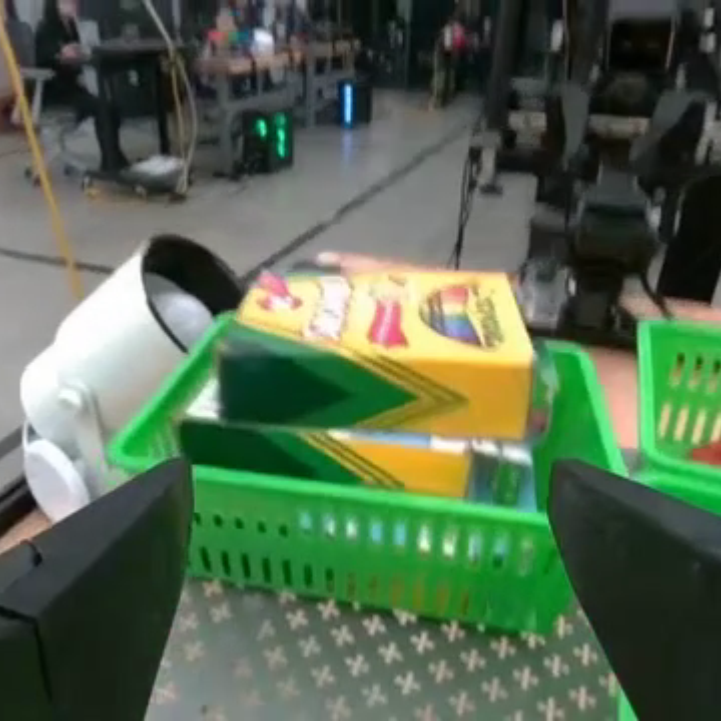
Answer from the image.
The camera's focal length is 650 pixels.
Q: How far must the jaws travel forward to reach the level of the green tray at (349, 525)? Round it.
A: 6 cm
Q: If the end effector travels 20 cm straight along where it's pointed, does it stop short of the top box at (381, 327)? Answer yes or no.
A: No
Q: Does the extended centerline of the gripper come within 3.1 cm of the top box at (381, 327)? Answer yes or no.
A: Yes
Q: Is the gripper's aim off the green tray at (349, 525) by no more than 2.3 cm? Answer yes or no.
A: No
